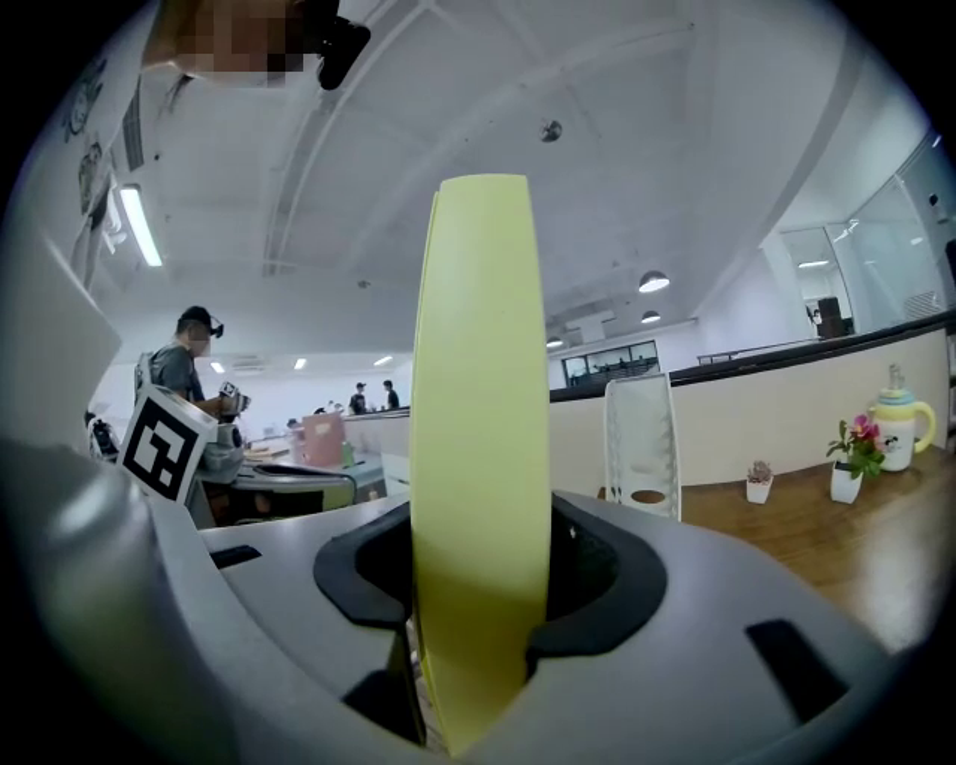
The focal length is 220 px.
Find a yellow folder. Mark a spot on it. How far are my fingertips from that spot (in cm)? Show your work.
Where the fingertips would meet: at (475, 486), depth: about 10.7 cm
Yellow folder: at (480, 447), depth: about 7.3 cm
Forward = object depth - fingertip depth = 7.3 - 10.7 = -3.4 cm
Right of the fingertips: about 0.4 cm
Down from the fingertips: about -3.1 cm
Distance = sqrt(forward^2 + right^2 + down^2) = sqrt((-3.4)^2 + 0.4^2 + (-3.1)^2) = 4.6 cm
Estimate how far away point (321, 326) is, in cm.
318.2
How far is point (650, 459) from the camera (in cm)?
27.3
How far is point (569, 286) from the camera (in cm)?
478.4
